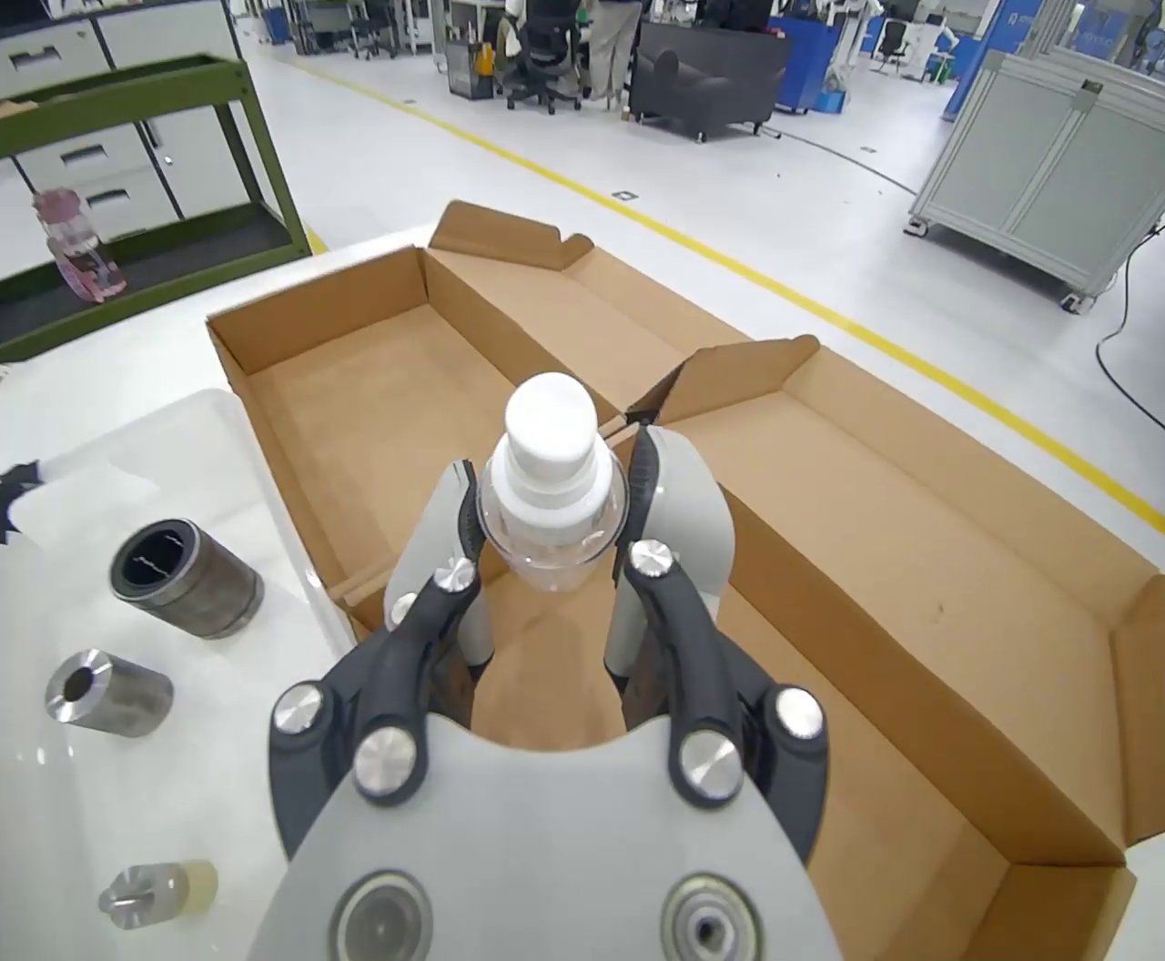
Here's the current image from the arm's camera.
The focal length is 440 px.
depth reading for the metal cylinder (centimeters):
20.7
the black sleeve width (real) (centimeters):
5.2
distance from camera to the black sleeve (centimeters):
22.6
